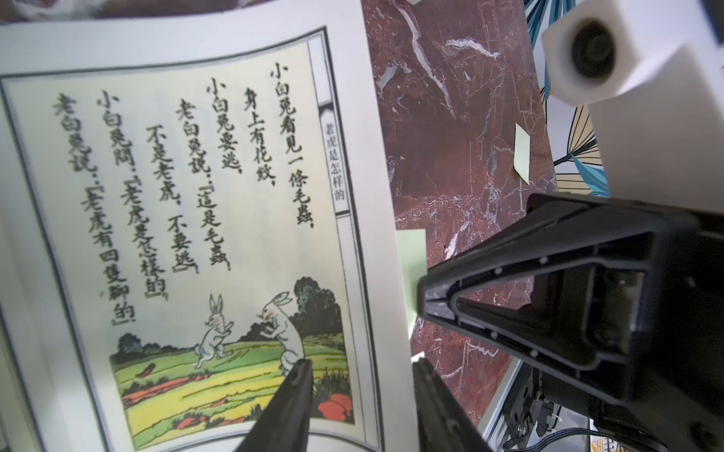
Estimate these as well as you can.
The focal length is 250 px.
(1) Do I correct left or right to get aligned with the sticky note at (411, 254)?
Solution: Easy: right.
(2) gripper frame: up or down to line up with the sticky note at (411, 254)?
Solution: It's up in the gripper's frame.
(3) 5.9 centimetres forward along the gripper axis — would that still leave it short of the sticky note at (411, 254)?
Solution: no
